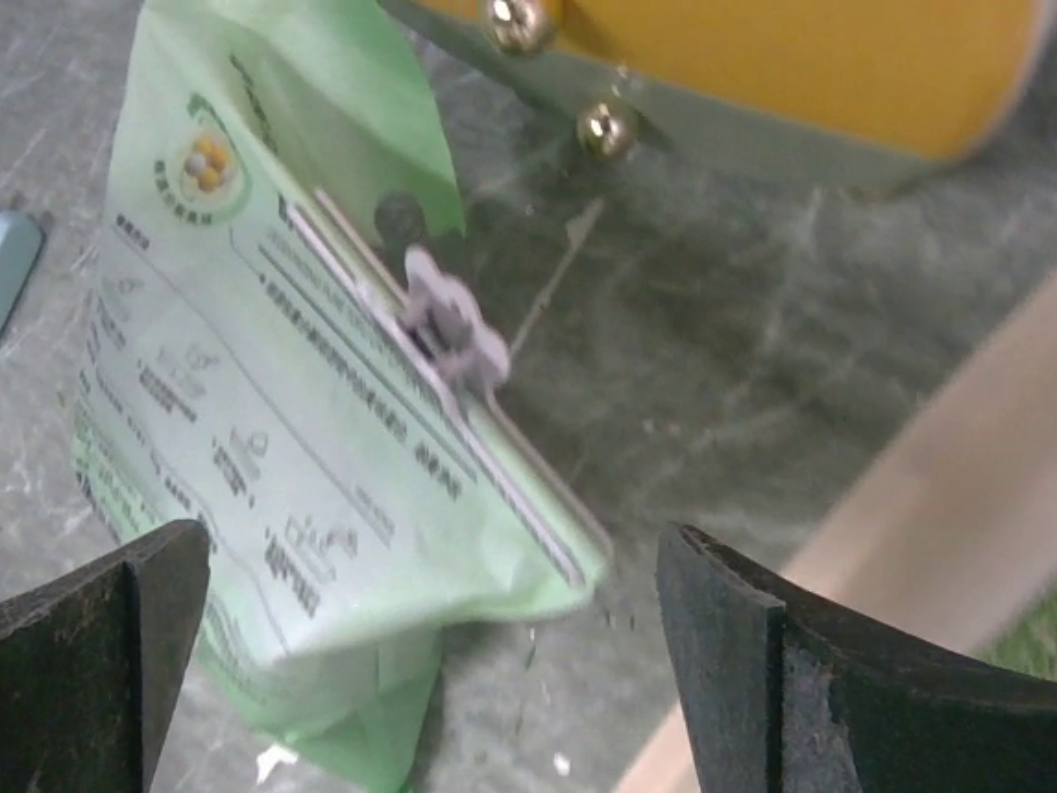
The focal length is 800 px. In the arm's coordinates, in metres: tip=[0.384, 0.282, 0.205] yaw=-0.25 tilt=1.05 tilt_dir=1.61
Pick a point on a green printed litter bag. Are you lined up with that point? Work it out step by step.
Green printed litter bag: at (265, 429)
Where the gripper would land if it went straight down: (558, 536)
Offset right in the image ≈ -0.112 m
Offset up in the image ≈ 0.037 m
Image right, in the arm's axes = (cos(yaw), sin(yaw)) = (cos(-0.25), sin(-0.25)) = (0.969, -0.247)
Image up, in the arm's axes = (-sin(yaw), cos(yaw)) = (0.247, 0.969)
Move = offset right × image right + offset up × image up = -0.112 × (0.969, -0.247) + 0.037 × (0.247, 0.969) = (-0.099, 0.064) m
Target = tip + move = (0.384, 0.282) + (-0.099, 0.064) = (0.285, 0.346) m
Length of the move = √((-0.099)² + 0.064²) = 0.118 m
Lined up (within 0.02 m)? 0.118 ≥ 0.02, so no
